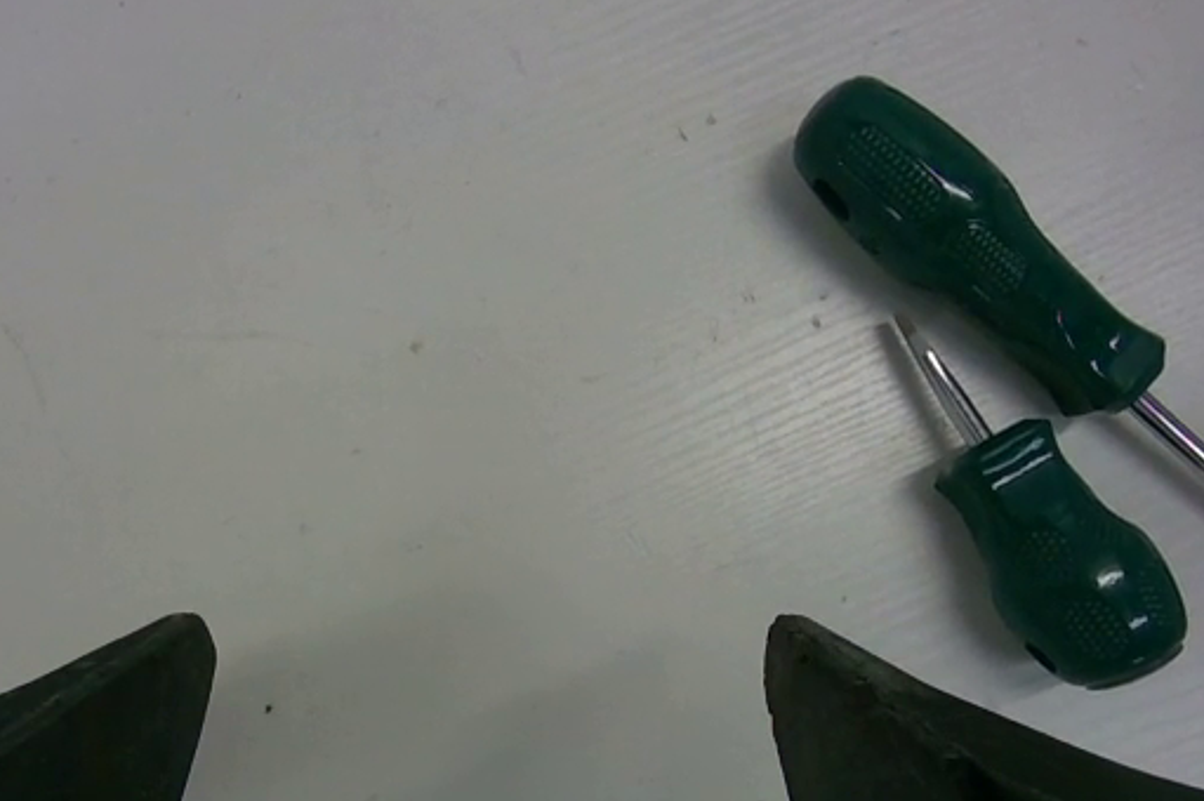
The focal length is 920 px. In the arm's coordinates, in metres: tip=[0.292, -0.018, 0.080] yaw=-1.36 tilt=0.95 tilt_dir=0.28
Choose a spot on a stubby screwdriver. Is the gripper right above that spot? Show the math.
Stubby screwdriver: pixel (1085, 587)
Spot straight below the gripper: (527, 619)
Offset right in the image ≈ 0.120 m
Offset up in the image ≈ 0.006 m
Image right, in the arm's axes = (cos(yaw), sin(yaw)) = (cos(-1.36), sin(-1.36)) = (0.209, -0.978)
Image up, in the arm's axes = (-sin(yaw), cos(yaw)) = (0.978, 0.209)
Move = offset right × image right + offset up × image up = 0.120 × (0.209, -0.978) + 0.006 × (0.978, 0.209) = (0.031, -0.116) m
New position = tip + move = (0.292, -0.018) + (0.031, -0.116) = (0.323, -0.134) m
Distance to move = √(0.031² + (-0.116)²) = 0.120 m
Lined up (within 0.02 m)? 0.120 ≥ 0.02, so no
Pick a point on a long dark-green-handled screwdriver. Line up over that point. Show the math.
Long dark-green-handled screwdriver: pixel (896, 175)
Spot straight below the gripper: (527, 619)
Offset right in the image ≈ 0.084 m
Offset up in the image ≈ 0.096 m
Image right, in the arm's axes = (cos(yaw), sin(yaw)) = (cos(-1.36), sin(-1.36)) = (0.209, -0.978)
Image up, in the arm's axes = (-sin(yaw), cos(yaw)) = (0.978, 0.209)
Move = offset right × image right + offset up × image up = 0.084 × (0.209, -0.978) + 0.096 × (0.978, 0.209) = (0.111, -0.062) m
New position = tip + move = (0.292, -0.018) + (0.111, -0.062) = (0.403, -0.080) m
Distance to move = √(0.111² + (-0.062)²) = 0.127 m
Lined up already (within 0.02 m)? 0.127 ≥ 0.02, so no
